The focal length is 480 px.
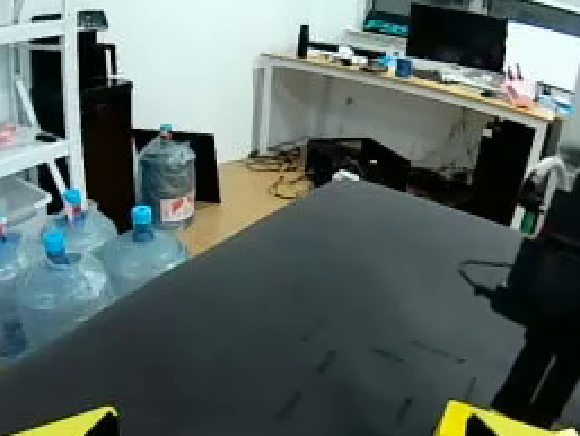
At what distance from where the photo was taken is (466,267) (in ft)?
1.945

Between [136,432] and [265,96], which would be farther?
[265,96]

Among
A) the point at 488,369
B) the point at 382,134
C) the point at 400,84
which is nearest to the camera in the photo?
the point at 488,369

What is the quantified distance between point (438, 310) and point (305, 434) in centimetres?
23.4

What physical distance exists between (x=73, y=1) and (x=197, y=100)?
1.264 meters

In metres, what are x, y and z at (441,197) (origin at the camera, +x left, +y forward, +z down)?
(-0.927, 2.816, -0.130)

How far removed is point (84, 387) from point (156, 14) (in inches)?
83.51

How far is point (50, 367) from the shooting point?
14.45 inches

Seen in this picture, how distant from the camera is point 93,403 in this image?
33.9 centimetres

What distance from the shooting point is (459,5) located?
282.2 centimetres

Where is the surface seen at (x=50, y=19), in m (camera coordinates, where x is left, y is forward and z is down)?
(0.928, 1.572, -0.786)

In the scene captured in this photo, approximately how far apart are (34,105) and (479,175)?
2.106m

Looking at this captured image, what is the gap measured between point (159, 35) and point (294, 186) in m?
1.142

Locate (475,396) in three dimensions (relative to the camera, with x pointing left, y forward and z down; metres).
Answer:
(-0.166, 0.382, 0.158)

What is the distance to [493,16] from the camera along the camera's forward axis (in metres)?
2.447

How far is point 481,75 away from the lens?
8.458 feet

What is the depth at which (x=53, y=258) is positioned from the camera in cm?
108.8

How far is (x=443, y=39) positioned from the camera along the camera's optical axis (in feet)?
8.488

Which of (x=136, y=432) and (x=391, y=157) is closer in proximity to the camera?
(x=136, y=432)

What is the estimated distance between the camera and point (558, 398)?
0.242 metres

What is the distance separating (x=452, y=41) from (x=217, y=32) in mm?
1360

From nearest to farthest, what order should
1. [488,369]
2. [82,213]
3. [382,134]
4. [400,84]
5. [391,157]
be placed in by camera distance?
1. [488,369]
2. [82,213]
3. [400,84]
4. [391,157]
5. [382,134]
